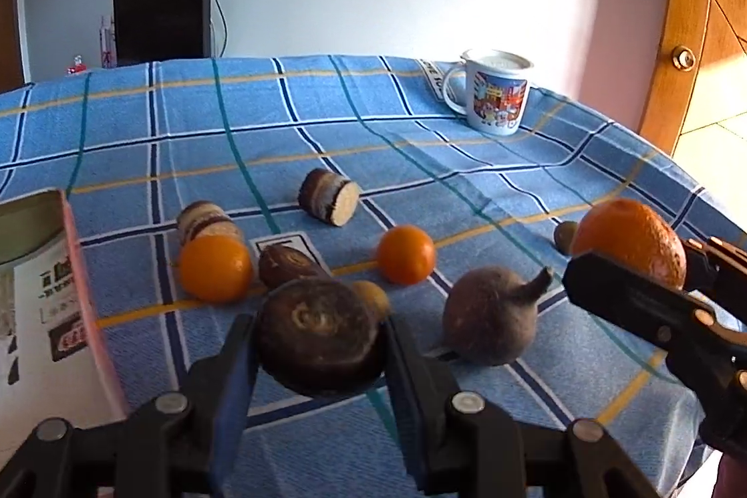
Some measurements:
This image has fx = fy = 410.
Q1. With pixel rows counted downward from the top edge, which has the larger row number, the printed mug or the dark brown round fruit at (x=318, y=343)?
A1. The dark brown round fruit

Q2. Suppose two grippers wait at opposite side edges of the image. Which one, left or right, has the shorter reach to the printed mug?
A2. Right

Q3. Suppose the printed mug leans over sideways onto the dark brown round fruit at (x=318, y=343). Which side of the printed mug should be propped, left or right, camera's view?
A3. Left

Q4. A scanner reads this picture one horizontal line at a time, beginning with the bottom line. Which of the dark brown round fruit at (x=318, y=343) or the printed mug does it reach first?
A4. The dark brown round fruit

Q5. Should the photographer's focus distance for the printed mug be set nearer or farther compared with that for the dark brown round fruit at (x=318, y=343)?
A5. Farther

